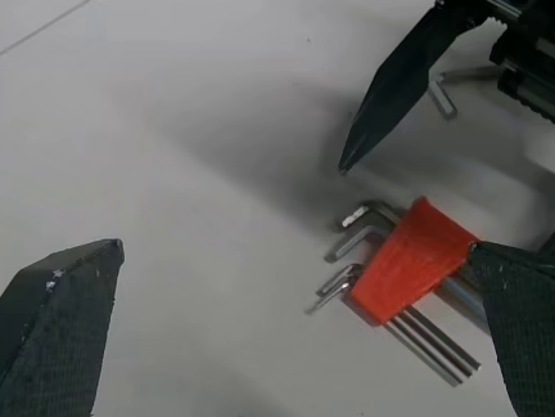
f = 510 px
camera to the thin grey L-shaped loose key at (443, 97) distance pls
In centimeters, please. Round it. 23cm
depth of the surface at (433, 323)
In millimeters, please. 166mm
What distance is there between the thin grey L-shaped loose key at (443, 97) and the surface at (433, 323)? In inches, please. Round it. 4in
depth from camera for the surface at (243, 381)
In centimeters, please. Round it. 15cm
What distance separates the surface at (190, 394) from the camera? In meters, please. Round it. 0.14m
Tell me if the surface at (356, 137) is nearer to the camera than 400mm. yes
